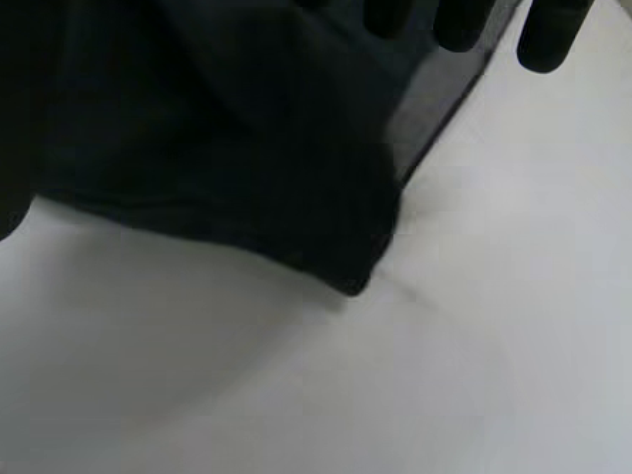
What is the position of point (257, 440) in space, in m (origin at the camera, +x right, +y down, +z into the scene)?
(-0.017, 0.058, 0.162)

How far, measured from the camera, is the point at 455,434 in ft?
0.649

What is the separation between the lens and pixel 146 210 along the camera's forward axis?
6.76 inches

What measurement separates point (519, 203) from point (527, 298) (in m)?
0.055

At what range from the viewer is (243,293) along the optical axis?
17.9 centimetres

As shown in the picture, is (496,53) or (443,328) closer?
(443,328)

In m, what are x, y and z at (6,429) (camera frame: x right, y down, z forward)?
(-0.076, 0.047, 0.136)

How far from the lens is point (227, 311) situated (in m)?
0.174

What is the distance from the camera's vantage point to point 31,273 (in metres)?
0.151

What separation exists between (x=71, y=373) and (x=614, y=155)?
1.167 ft

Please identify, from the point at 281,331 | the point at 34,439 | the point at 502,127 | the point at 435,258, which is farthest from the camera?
the point at 502,127

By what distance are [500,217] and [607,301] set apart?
0.072 m

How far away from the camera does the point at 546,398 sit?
0.754 ft

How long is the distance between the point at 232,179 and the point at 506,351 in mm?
130

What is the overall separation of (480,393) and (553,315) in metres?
0.067

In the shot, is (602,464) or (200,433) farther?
(602,464)

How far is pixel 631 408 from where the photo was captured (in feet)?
0.841

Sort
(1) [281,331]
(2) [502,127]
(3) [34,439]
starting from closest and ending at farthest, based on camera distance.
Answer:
(3) [34,439] → (1) [281,331] → (2) [502,127]

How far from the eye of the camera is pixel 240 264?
183 mm

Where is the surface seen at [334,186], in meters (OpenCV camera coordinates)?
(0.007, -0.020, 0.216)

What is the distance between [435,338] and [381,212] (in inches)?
2.08

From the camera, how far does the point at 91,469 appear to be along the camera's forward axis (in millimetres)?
141

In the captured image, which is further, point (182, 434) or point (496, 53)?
point (496, 53)
